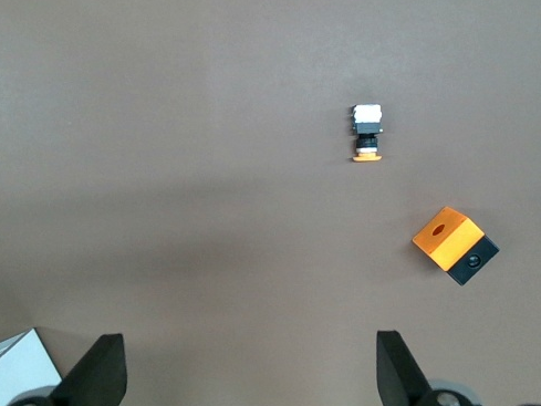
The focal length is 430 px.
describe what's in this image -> Two small objects, one a block and one a slim stacked part, sit apart on a plain surface, with dark gripper fingers and a pale angular shape at the bottom edge.
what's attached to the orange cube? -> a black piece with a round recess
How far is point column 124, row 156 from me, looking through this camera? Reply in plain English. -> From where the picture was taken, point column 124, row 156 is about 60.8cm away.
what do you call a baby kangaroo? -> a joey
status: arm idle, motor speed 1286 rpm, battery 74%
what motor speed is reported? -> The reported motor speed is 1286 rpm.
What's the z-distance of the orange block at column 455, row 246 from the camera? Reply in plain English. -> From the look of it, the orange block at column 455, row 246 is 55.5cm from the camera.
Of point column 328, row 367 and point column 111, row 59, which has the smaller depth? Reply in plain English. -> For point column 328, row 367 versus point column 111, row 59, closer to the camera is point column 111, row 59.
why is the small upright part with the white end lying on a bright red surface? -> it's not red, the surface is plain grey
